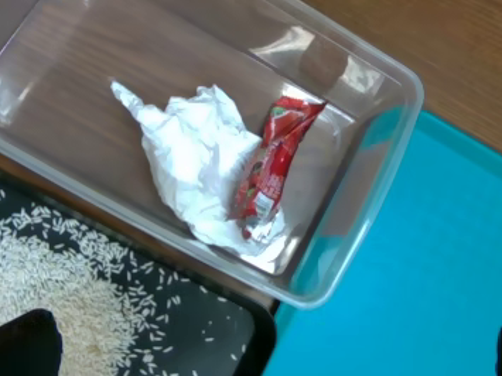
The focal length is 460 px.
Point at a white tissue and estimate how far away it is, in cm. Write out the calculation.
Position in the image: (200, 143)
Edge pixels: (154, 183), (258, 136)
Size in the image = √((258 - 154)² + (183 - 136)²) = 114 px
Physical size ≈ 9.1 cm
Distance = focal length × physical size / size in the image = 460 × 9.1 / 114 = 36.7 cm
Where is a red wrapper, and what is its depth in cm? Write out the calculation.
Position in the image: (294, 113)
Edge pixels: (252, 155), (287, 171)
Size in the image = √((287 - 252)² + (171 - 155)²) = 38 px
Physical size ≈ 3.0 cm
Distance = focal length × physical size / size in the image = 460 × 3.0 / 38 = 36.3 cm
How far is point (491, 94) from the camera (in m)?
0.458
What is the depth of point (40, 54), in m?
0.373
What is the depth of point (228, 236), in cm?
35.5
